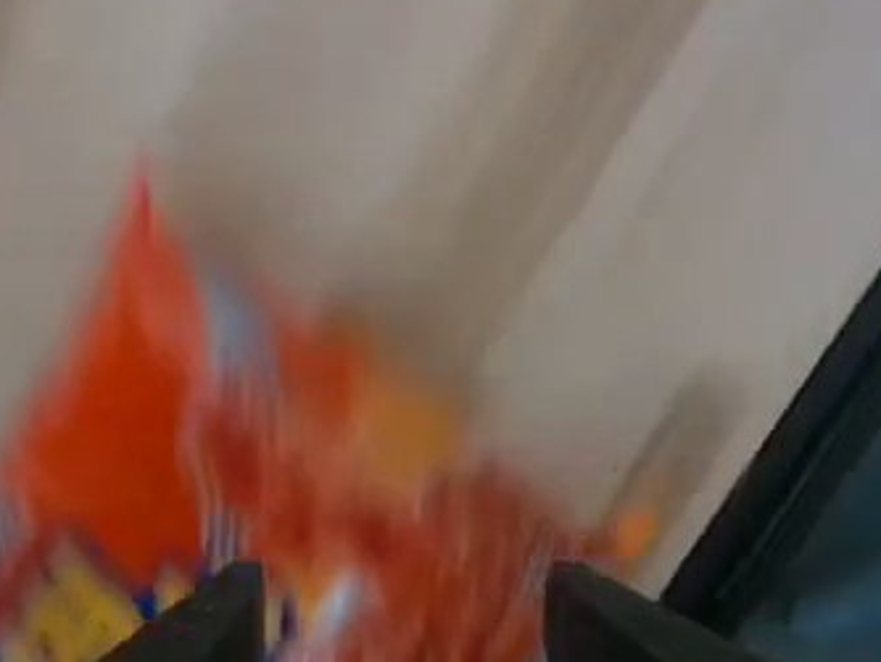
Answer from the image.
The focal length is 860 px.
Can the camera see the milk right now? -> No.
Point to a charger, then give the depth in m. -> Not in the image.
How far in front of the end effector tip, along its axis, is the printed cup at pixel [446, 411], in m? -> No printed cup visible.
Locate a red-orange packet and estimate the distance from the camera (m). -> [402, 586], 0.159 m
